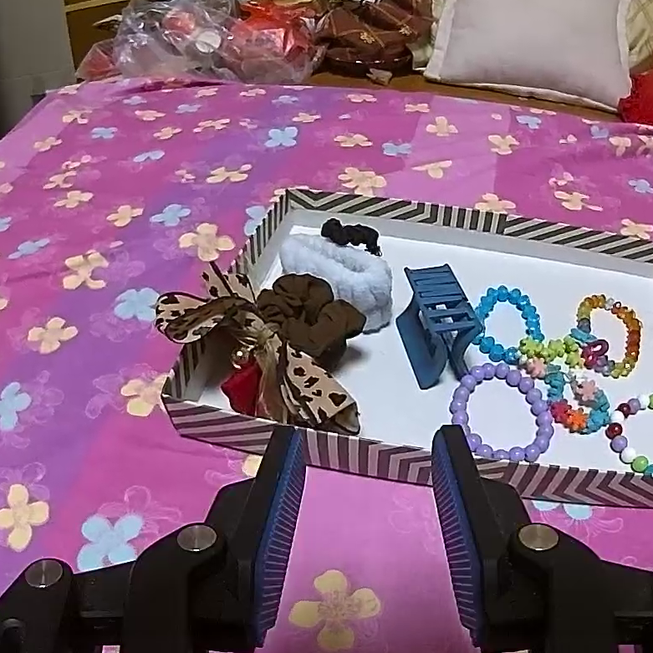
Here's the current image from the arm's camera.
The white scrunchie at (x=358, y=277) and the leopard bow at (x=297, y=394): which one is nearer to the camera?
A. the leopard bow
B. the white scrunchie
A. the leopard bow
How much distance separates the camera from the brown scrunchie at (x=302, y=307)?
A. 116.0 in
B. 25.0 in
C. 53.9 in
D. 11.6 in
D. 11.6 in
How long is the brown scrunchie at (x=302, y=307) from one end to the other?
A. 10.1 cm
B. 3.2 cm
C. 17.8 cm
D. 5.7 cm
D. 5.7 cm
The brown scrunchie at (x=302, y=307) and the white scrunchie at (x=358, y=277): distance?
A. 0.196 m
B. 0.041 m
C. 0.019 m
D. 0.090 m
B. 0.041 m
